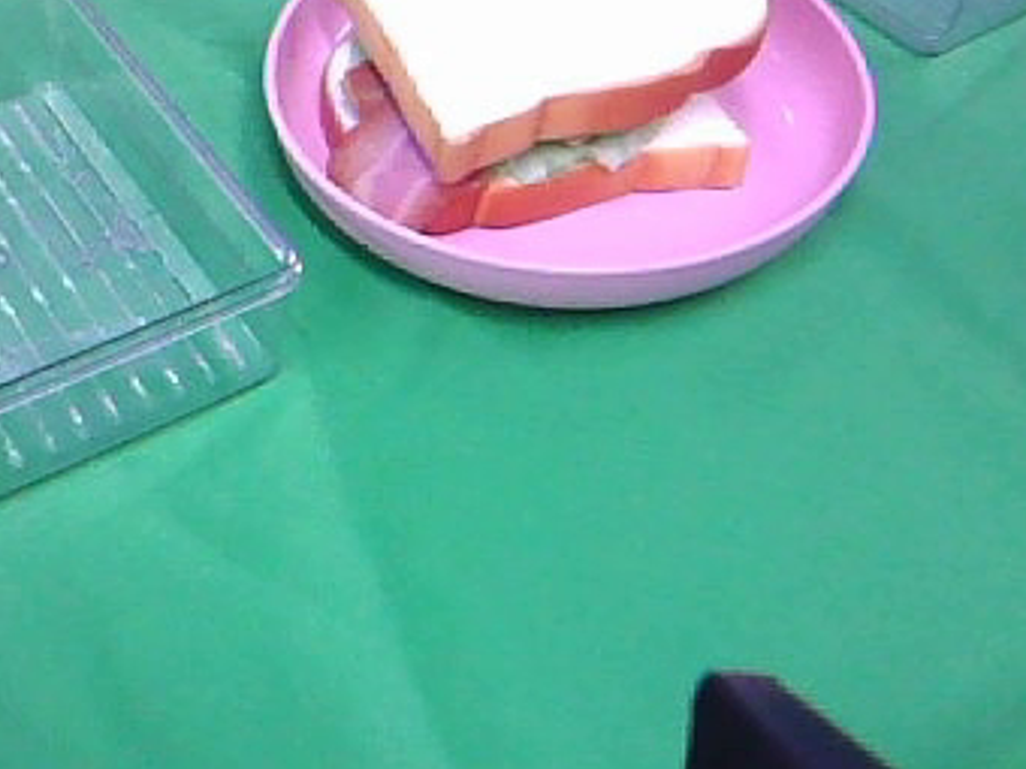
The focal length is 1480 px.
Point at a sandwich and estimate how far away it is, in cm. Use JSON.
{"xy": [535, 55], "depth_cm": 49.1}
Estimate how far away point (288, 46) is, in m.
0.542
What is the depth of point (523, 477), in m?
0.446
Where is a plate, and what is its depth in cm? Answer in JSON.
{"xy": [804, 98], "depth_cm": 53.8}
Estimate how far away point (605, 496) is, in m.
0.441
